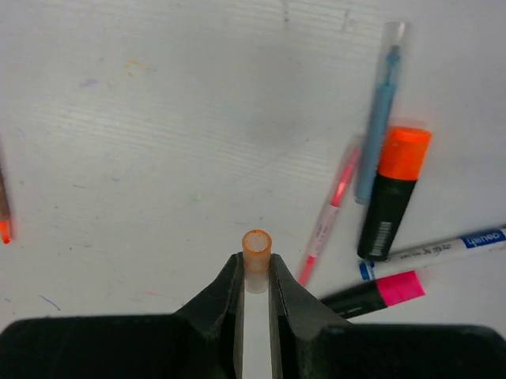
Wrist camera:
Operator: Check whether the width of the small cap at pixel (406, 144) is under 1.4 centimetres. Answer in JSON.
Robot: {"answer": false}
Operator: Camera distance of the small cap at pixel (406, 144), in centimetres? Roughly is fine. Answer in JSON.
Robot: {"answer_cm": 20}
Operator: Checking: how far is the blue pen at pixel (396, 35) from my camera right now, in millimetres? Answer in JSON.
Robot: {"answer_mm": 186}
